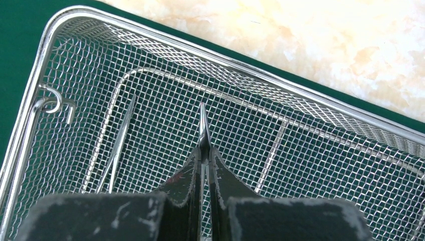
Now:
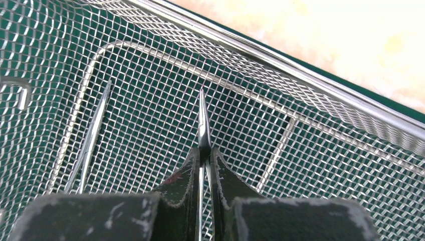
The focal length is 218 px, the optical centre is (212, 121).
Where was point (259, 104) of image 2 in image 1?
[255, 111]
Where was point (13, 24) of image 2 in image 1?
[67, 60]
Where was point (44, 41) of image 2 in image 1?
[85, 70]
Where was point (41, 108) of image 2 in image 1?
[79, 123]
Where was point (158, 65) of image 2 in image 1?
[172, 84]
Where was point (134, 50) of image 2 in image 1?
[152, 74]
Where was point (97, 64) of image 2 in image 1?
[123, 86]
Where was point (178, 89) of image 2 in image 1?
[188, 103]
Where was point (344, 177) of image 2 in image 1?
[331, 170]
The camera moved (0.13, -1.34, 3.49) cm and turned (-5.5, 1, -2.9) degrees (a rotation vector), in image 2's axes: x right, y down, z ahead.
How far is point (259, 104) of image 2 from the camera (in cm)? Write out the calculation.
Match in image 1: (255, 111)
Lens distortion: small
Without the rotation = (255, 111) rotated by (5.5, -1, 2.9) degrees = (252, 92)
Disparity in y = 92 - 104 = -12 px
Pixels from centre = 92 - 121 = -29 px
Depth = (focal length * move down - pixels from centre * move ahead) / disparity = (218 * (-1.34) - (-29) * 3.49) / (-12) = (-292.12 - (-101.21)) / (-12) = -190.91 / (-12) = 15.9 cm
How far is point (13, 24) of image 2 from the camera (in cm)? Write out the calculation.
Match in image 1: (67, 60)
Lens distortion: small
Without the rotation = (67, 60) rotated by (5.5, -1, 2.9) degrees = (60, 28)
Disparity in x = 60 - 13 = 47 px
Pixels from centre = 60 - 212 = -152 px
Depth = (focal length * move right - pixels from centre * move ahead) / disparity = (218 * 0.13 - (-152) * 3.49) / 47 = (28.34 - (-530.48)) / 47 = 558.82 / 47 = 11.9 cm
